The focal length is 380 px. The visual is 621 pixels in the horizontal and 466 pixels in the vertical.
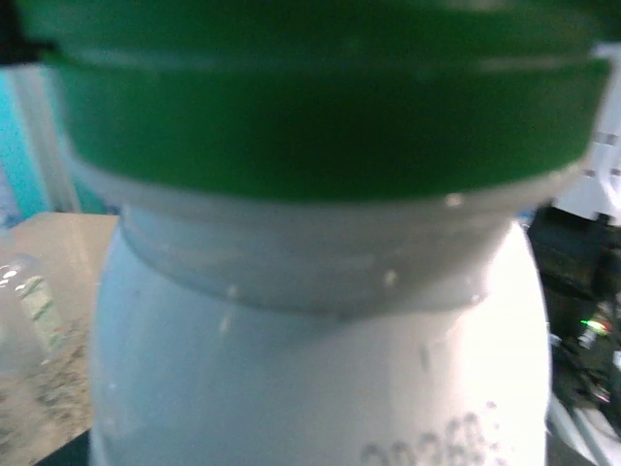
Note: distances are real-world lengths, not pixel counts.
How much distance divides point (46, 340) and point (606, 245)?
1.737 ft

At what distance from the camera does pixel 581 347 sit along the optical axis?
0.379m

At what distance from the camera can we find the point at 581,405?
32.9cm

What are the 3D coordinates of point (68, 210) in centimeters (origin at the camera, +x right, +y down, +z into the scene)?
(-47.3, -4.5, 72.9)

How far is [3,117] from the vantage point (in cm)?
61.6

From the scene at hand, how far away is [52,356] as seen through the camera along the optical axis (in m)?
0.374

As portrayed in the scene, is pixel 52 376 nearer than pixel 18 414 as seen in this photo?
No

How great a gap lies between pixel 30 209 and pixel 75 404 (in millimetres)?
501

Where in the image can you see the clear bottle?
[27,316]

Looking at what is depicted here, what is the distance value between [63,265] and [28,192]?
0.246 metres

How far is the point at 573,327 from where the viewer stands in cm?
37.5

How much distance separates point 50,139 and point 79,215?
144 millimetres

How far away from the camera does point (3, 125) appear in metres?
0.617

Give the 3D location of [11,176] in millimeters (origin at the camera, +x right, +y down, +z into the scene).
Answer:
(-510, -97, 634)

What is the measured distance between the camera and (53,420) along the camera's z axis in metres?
0.312

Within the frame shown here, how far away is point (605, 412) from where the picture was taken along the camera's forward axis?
1.070 feet

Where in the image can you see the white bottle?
(310, 370)

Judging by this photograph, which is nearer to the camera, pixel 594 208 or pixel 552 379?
pixel 594 208

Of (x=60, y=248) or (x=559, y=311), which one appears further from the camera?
(x=60, y=248)
